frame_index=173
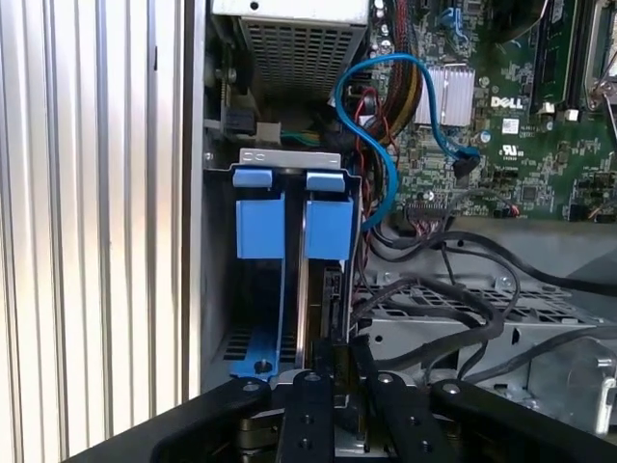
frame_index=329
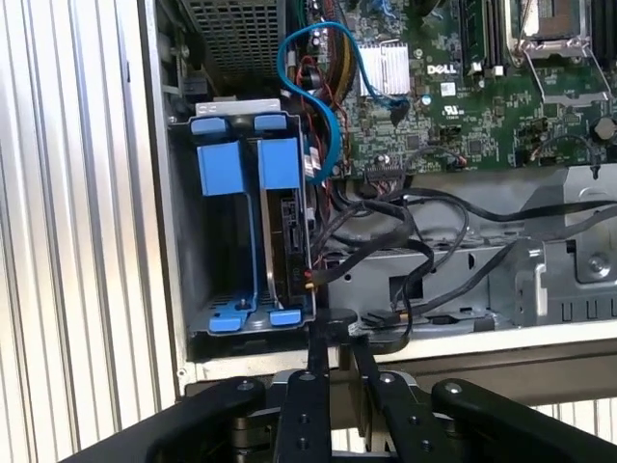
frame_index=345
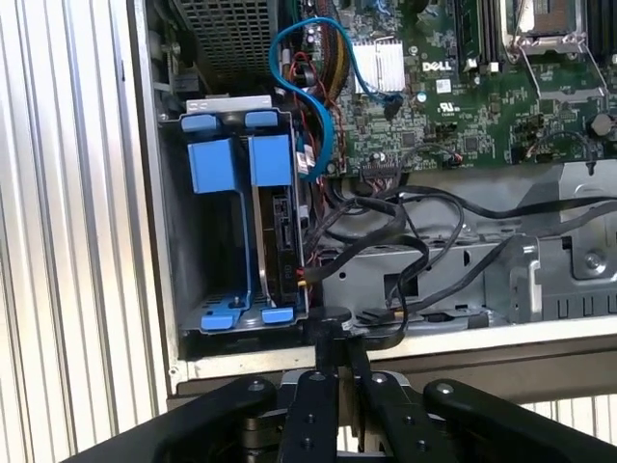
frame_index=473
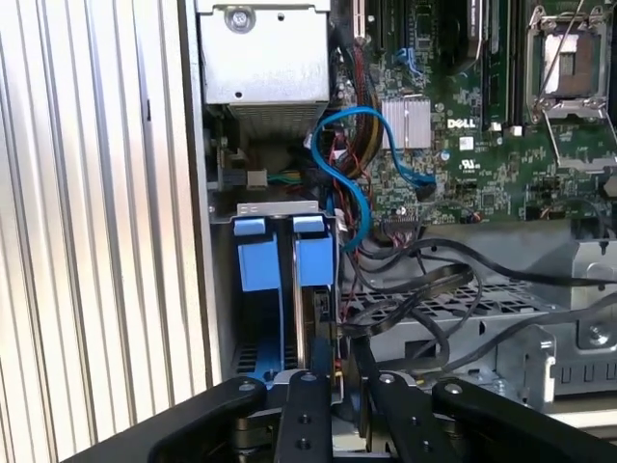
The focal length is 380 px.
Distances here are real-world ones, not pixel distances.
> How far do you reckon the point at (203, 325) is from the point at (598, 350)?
304 millimetres
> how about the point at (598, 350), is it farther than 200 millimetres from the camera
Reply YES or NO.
YES
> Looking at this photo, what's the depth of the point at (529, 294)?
332 millimetres
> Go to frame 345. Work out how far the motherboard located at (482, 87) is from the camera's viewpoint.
347 millimetres
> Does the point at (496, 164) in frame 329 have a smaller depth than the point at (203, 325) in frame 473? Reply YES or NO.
NO
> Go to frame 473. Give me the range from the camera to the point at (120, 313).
352 millimetres
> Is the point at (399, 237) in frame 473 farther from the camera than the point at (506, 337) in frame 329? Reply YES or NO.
YES
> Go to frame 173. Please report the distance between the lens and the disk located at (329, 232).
170 millimetres
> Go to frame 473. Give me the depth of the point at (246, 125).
252 millimetres
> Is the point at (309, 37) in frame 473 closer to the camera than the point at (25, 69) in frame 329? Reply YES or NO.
YES
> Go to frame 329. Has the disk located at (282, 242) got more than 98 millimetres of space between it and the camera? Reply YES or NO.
YES
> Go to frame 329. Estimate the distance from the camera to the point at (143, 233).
346 millimetres
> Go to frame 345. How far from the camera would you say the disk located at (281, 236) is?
208 millimetres
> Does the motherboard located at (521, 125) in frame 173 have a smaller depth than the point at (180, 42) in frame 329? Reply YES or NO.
NO
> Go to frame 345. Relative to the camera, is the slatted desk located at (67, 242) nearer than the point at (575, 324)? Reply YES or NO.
NO
